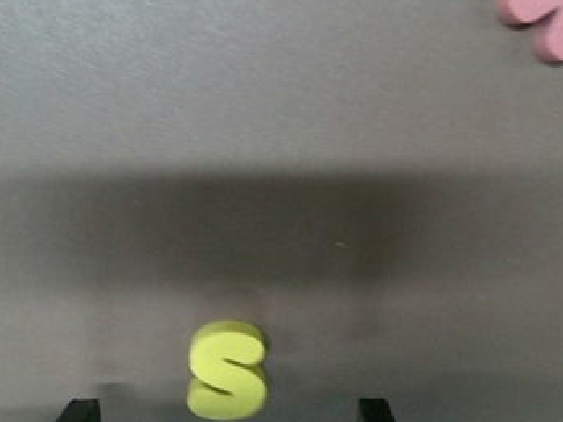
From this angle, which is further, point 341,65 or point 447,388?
point 447,388

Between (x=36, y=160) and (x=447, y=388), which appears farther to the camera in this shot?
(x=447, y=388)

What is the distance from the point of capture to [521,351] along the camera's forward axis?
177 millimetres

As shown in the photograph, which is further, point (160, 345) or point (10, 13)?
point (160, 345)

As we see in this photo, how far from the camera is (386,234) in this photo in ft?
0.54

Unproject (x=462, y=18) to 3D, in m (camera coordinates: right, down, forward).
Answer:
(0.045, -0.048, 0.156)

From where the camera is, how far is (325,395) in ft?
0.57

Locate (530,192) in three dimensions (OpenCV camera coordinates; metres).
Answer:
(0.066, -0.005, 0.167)

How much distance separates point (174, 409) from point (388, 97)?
0.10 m

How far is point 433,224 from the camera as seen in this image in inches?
6.54

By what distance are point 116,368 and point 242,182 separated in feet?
0.19

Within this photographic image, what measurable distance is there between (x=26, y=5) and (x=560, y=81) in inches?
5.31

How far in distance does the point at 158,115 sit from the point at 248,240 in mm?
39

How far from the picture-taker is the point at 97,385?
16.5cm

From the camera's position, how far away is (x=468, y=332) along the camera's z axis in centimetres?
17.4

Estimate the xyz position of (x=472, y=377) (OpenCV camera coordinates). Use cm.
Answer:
(5.3, 4.6, 17.7)

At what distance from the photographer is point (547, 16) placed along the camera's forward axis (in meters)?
0.16

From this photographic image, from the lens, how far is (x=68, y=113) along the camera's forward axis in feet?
0.49

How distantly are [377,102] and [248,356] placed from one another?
0.07m

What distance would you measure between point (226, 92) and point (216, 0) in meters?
0.02

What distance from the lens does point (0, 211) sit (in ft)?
0.50
